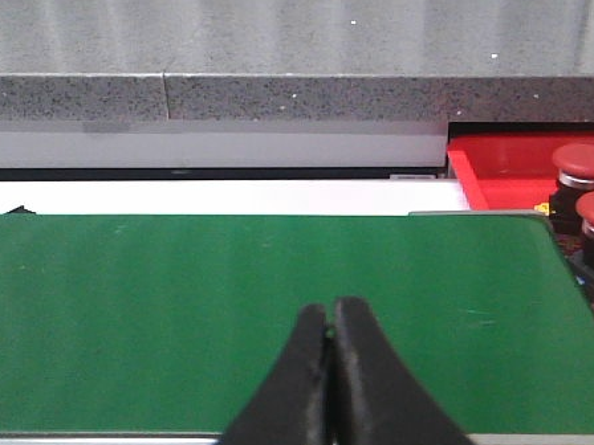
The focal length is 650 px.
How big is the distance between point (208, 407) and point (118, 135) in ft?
1.123

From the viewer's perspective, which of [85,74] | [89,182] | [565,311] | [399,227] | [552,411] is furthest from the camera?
[89,182]

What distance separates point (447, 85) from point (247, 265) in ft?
0.817

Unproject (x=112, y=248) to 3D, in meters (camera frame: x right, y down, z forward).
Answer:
(-0.095, 0.013, 0.343)

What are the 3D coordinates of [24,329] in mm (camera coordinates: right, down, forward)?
(-116, 45, 291)

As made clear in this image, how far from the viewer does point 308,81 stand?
19.41 inches

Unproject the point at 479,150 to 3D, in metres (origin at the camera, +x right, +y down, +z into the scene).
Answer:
(0.149, -0.059, 0.525)

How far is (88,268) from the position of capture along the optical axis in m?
0.328

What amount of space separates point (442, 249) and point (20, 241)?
0.715 ft

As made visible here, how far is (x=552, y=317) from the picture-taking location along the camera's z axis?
11.24 inches

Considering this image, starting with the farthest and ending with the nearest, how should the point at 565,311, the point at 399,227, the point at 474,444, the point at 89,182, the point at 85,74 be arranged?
the point at 89,182, the point at 85,74, the point at 399,227, the point at 565,311, the point at 474,444

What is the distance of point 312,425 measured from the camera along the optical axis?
0.077 meters

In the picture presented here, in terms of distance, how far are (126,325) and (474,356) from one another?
14.7 centimetres

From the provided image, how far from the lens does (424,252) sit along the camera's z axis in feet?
1.086

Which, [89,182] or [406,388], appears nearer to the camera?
[406,388]

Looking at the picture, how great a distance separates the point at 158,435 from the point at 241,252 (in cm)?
11.4

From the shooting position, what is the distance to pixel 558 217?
417 mm

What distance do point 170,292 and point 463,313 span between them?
0.134 m

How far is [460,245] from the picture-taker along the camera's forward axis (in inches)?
13.17

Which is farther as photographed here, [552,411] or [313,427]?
[552,411]

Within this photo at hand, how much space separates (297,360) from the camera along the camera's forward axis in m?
0.092

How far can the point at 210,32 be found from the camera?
599 mm

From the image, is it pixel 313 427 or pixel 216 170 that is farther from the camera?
pixel 216 170
